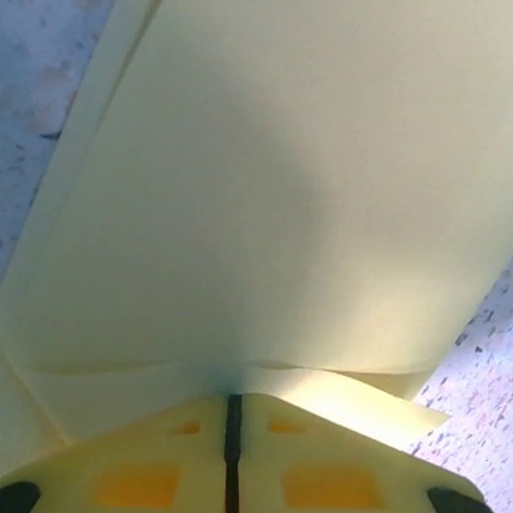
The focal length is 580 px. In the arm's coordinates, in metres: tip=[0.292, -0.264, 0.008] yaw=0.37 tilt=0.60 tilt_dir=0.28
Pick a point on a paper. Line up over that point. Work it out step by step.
Paper: pixel (342, 124)
Spot straight below the gripper: (228, 417)
Offset right in the image ≈ 0.018 m
Offset up in the image ≈ 0.048 m
Image right, in the arm's axes = (cos(yaw), sin(yaw)) = (cos(0.37), sin(0.37)) = (0.932, 0.362)
Image up, in the arm's axes = (-sin(yaw), cos(yaw)) = (-0.362, 0.932)
Move = offset right * image right + offset up * image up = 0.018 * (0.932, 0.362) + 0.048 * (-0.362, 0.932) = (-0.001, 0.051) m
Target = tip + move = (0.292, -0.264) + (-0.001, 0.051) = (0.291, -0.213) m
Distance to move = sqrt((-0.001)^2 + 0.051^2) = 0.051 m
Lined up before moving (within 0.02 m)? 0.051 >= 0.02, so no
